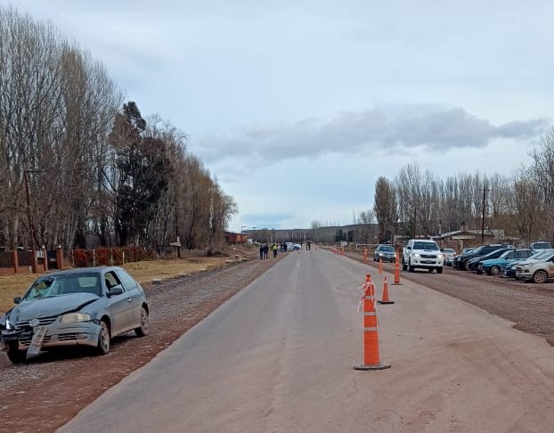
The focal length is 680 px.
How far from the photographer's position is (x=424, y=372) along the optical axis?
911 cm

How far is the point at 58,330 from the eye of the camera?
11188 millimetres

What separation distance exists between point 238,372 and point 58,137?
4842cm

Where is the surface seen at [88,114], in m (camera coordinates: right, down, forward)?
(-15.72, -8.51, 56.72)

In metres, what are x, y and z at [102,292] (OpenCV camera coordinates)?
(-3.19, 1.39, 12.45)

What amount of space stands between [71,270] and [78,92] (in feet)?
149

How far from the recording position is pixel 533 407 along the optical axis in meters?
7.00

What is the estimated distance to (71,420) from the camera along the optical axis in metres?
7.31

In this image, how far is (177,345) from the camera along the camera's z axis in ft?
42.2

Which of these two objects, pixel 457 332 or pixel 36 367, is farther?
pixel 457 332

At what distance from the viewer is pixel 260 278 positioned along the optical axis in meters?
37.3

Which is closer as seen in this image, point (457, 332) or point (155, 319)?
point (457, 332)

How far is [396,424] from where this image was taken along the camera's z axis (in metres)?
6.54

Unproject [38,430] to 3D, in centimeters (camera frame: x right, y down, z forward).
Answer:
(-243, 219, 694)

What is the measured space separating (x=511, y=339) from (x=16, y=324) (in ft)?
27.8

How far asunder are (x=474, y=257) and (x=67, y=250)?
3407 cm

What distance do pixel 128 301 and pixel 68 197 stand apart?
45473 millimetres

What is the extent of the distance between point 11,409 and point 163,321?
9410mm

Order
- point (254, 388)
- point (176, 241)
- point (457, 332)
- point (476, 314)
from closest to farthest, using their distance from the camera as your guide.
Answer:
point (254, 388), point (457, 332), point (476, 314), point (176, 241)

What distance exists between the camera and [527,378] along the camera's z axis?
853 cm

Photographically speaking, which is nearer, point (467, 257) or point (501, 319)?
point (501, 319)

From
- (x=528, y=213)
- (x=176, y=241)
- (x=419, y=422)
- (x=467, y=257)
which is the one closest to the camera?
(x=419, y=422)

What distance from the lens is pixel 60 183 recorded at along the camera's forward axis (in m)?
54.9
